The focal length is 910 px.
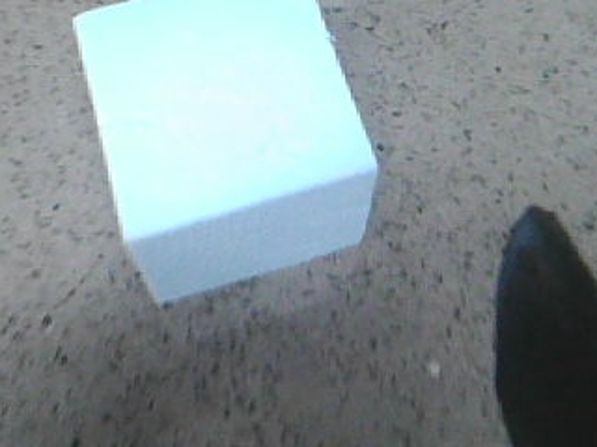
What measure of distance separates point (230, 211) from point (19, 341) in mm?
85

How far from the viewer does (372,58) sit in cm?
27.9

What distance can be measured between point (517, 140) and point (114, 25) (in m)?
0.123

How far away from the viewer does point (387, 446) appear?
243 millimetres

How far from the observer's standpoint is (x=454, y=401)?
24.7 centimetres

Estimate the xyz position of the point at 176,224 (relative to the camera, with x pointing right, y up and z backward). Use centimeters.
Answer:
(-2.7, 0.0, -19.9)

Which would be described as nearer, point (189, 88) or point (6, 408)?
point (189, 88)

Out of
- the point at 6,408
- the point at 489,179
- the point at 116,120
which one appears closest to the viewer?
the point at 116,120

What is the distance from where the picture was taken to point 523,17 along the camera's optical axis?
284 millimetres

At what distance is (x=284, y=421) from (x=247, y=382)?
0.045ft

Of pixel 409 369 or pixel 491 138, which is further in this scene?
pixel 491 138

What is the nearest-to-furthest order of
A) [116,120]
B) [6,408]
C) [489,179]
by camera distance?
[116,120] → [6,408] → [489,179]

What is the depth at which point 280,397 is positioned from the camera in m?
0.246

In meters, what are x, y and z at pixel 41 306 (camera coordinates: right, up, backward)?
(-0.071, -0.023, -0.252)

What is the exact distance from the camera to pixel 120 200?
20.1 cm

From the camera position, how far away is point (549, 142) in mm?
271

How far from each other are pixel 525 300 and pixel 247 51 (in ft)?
0.403

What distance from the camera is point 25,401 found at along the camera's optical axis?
24.4 cm

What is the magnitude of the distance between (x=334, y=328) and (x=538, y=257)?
0.491 feet

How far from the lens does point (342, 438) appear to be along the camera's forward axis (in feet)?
0.798

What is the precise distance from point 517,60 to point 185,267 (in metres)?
0.124

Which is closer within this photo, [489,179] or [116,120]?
[116,120]

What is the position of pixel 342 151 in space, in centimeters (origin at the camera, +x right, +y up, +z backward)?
(1.0, 1.6, -20.5)
